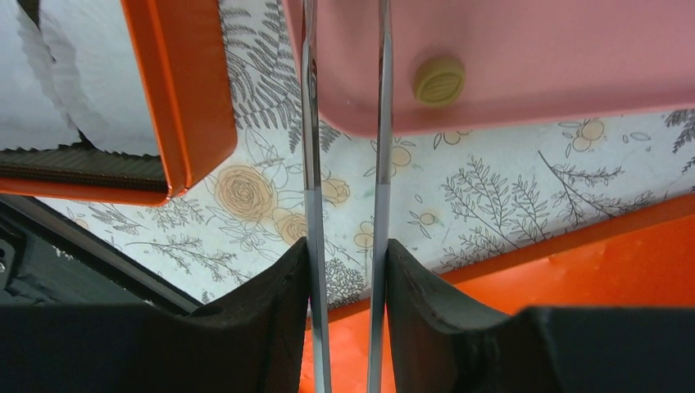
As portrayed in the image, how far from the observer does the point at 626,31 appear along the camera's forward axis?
0.148 metres

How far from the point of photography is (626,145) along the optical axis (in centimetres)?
17.2

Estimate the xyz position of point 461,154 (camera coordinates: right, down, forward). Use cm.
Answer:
(5.9, -2.5, 18.7)

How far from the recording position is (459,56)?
162mm

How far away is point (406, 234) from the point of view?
21.8cm

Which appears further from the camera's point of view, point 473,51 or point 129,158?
point 129,158

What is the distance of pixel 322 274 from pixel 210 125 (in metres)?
0.099

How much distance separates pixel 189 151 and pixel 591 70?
183 mm

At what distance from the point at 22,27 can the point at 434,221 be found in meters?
0.236

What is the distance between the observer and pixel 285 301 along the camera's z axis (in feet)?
0.262

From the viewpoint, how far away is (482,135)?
0.181 meters

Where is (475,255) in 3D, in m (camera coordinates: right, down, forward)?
(0.077, 0.033, 0.217)

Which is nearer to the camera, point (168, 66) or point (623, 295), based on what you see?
point (168, 66)

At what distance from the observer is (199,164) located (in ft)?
0.549

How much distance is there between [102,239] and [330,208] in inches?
7.23

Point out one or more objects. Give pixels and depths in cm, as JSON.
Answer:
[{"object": "orange lid", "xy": [574, 279], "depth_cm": 21.2}]

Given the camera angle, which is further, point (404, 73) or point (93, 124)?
point (93, 124)

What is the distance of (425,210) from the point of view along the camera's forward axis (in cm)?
20.8
